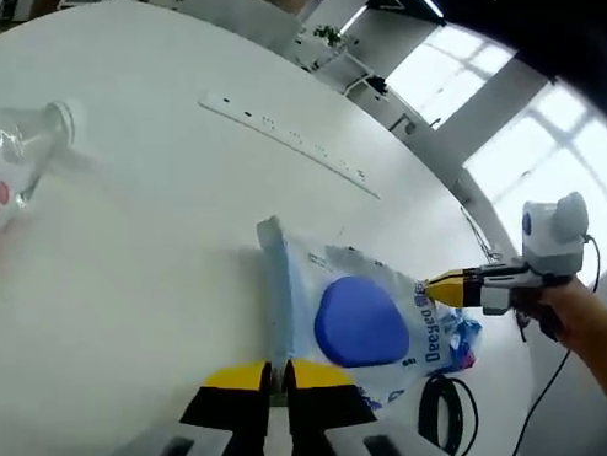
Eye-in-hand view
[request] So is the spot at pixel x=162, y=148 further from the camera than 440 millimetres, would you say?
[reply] nope
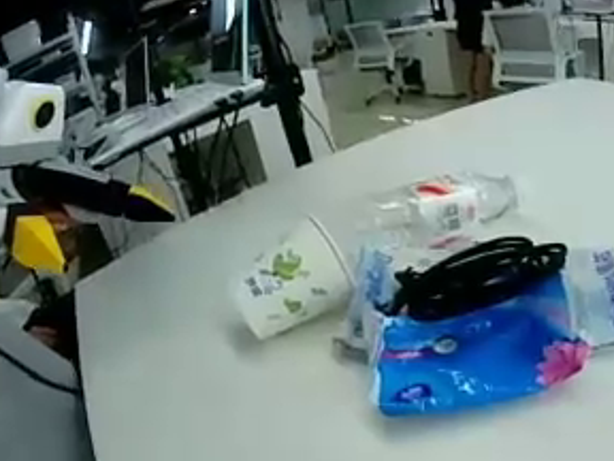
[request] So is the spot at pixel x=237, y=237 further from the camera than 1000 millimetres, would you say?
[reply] nope
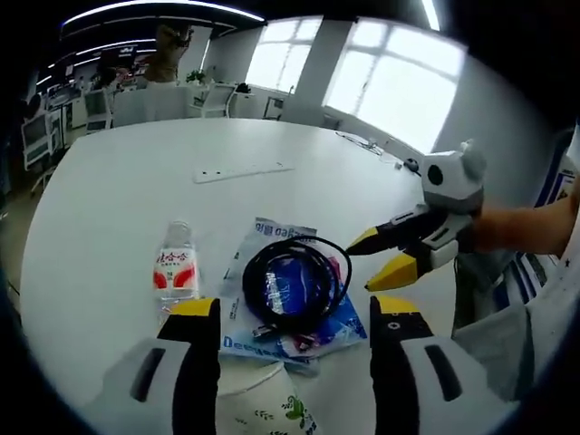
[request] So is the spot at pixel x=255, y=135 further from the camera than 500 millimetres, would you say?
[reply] yep
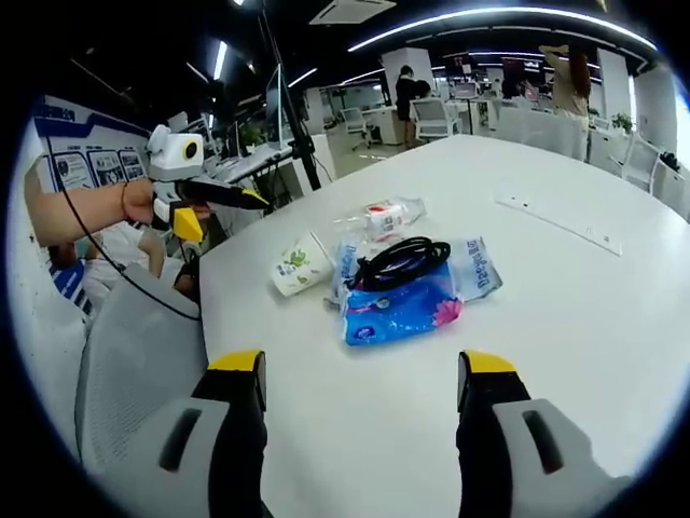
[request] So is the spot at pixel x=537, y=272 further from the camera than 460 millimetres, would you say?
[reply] nope
